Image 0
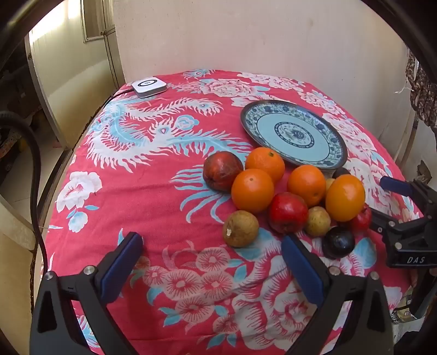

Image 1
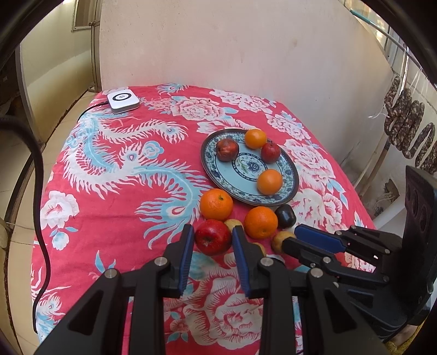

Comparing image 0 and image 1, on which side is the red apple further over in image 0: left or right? right
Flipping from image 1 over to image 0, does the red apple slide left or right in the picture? right
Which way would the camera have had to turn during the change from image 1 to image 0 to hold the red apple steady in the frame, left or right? right
